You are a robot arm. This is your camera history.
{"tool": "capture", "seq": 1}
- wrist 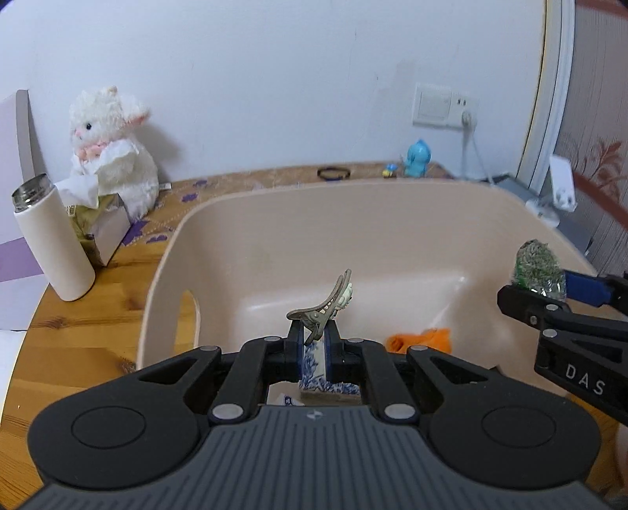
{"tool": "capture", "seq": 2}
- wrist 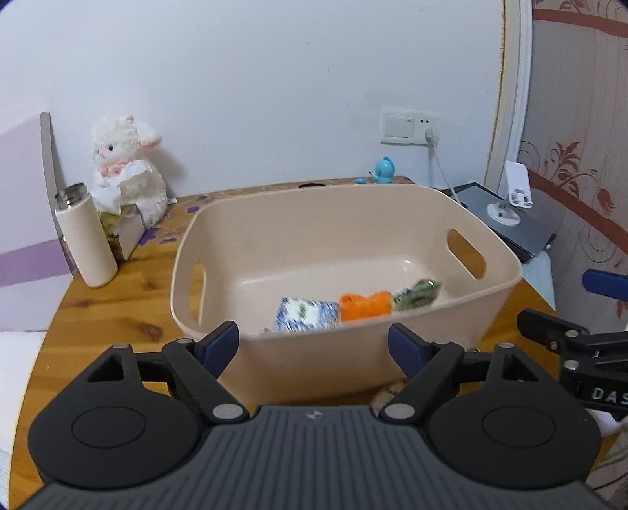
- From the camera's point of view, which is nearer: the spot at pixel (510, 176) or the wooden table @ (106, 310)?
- the wooden table @ (106, 310)
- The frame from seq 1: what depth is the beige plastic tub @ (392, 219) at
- approx. 25 cm
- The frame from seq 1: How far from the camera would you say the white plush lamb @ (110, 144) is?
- approx. 33 cm
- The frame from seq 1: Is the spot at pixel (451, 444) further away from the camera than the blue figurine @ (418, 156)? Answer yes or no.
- no
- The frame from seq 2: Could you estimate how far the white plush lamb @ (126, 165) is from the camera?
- approx. 44 cm
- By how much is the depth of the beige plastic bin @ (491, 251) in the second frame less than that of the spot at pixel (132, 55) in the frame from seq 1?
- 7 cm
